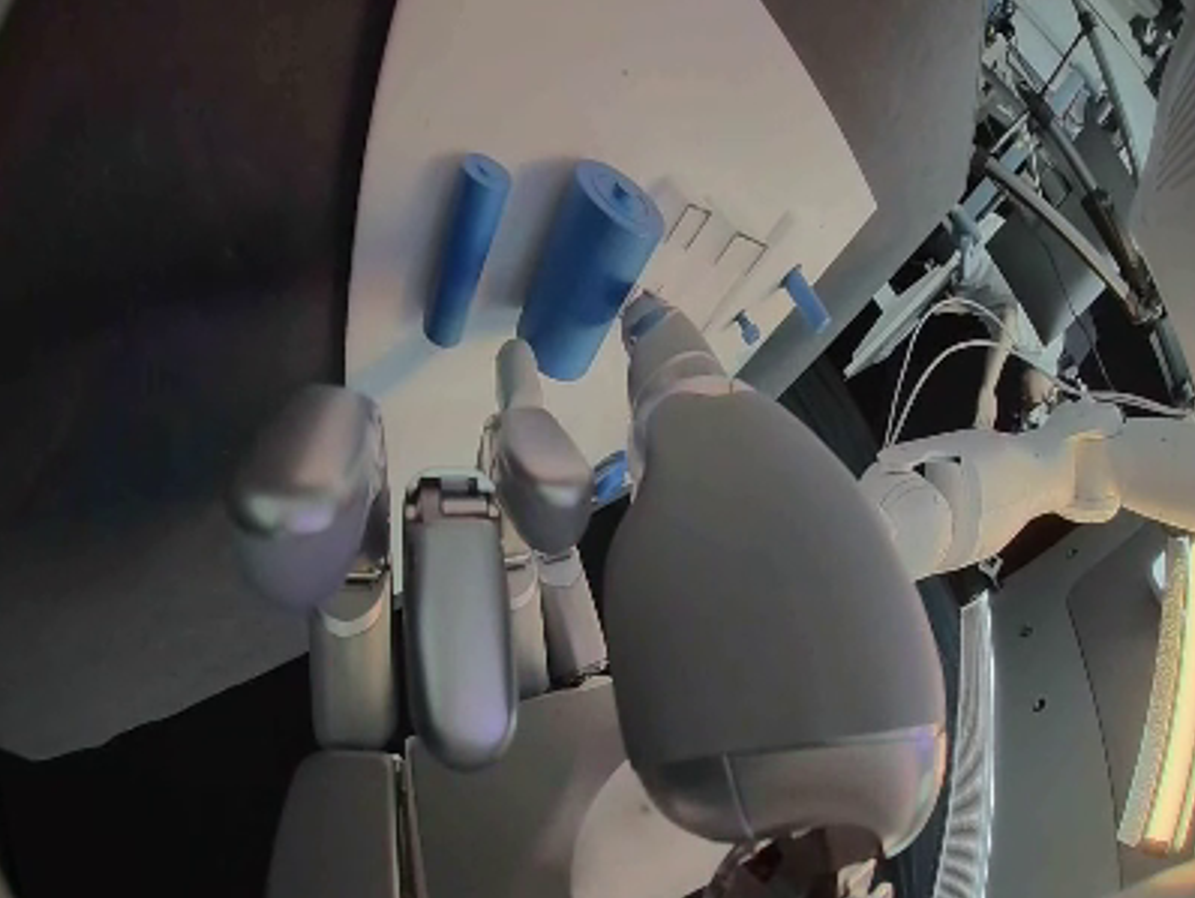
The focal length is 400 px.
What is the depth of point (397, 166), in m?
0.086
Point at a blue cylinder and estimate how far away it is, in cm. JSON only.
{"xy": [484, 187], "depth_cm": 9.1}
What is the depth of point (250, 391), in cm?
10.3
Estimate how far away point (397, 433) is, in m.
0.168
